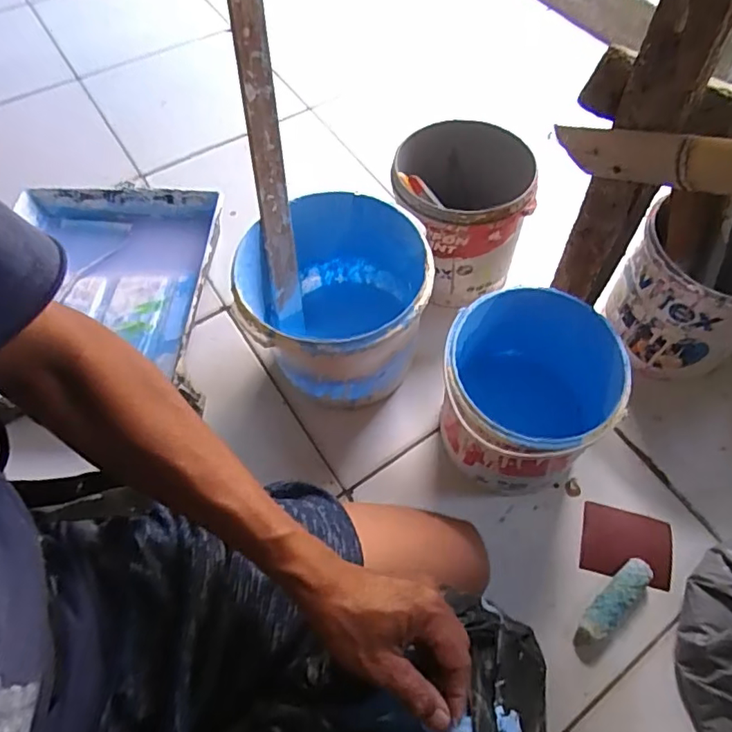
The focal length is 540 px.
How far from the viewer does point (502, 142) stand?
668 mm

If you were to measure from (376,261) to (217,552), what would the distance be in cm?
40.1

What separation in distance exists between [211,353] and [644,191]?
22.09 inches

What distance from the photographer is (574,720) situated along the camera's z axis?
1.755 ft

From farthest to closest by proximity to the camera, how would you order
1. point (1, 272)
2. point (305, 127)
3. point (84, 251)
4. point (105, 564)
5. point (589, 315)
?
point (305, 127) > point (84, 251) > point (589, 315) > point (105, 564) > point (1, 272)

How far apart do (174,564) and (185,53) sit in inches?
37.68

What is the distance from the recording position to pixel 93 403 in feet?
1.12

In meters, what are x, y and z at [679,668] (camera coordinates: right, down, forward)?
(0.316, 0.301, 0.539)

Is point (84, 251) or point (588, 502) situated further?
point (84, 251)

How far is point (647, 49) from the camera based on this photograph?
38.6 cm

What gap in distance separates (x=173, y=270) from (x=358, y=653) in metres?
0.60

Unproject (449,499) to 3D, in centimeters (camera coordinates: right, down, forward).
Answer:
(10.0, 15.4, 64.4)

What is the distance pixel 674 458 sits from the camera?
0.66m

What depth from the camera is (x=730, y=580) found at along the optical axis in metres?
0.53

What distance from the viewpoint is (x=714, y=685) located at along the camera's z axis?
0.51 m

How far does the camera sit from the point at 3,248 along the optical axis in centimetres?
26.9

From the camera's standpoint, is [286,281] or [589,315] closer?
[589,315]

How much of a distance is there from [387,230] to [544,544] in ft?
1.32

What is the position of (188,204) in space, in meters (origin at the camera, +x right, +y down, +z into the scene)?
(-0.255, -0.238, 0.806)

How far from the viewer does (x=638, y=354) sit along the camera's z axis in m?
0.68

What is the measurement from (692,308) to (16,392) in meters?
0.61

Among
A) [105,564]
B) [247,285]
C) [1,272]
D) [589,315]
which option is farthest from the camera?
[247,285]

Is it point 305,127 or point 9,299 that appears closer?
point 9,299
